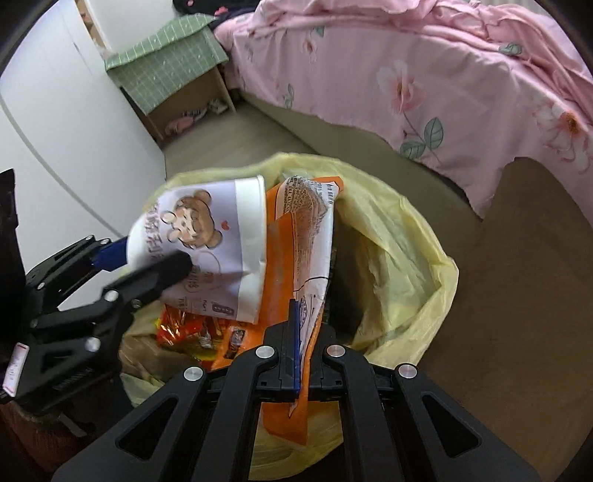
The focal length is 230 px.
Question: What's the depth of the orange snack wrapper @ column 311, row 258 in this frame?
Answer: Estimated at 0.094 m.

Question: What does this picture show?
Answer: A black gripper is positioned over a bin lined with a yellow plastic bag, which holds a white and lavender cup with a cartoon character and several wrappers, in a room with a bed.

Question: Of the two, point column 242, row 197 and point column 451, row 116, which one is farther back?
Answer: Point column 451, row 116.

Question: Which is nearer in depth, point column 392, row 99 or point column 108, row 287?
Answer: It's point column 108, row 287.

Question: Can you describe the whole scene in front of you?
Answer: My black gripper reaches over a trash bin lined with a thin yellow bag, with a cartoon-printed cup, an orange wrapper and a shiny red wrapper in it. Behind the bin is a bed with pink floral bedding, and to the left are white panels and a small piece of furniture draped with a green patterned cloth. A brown surface fills the right side of the view.

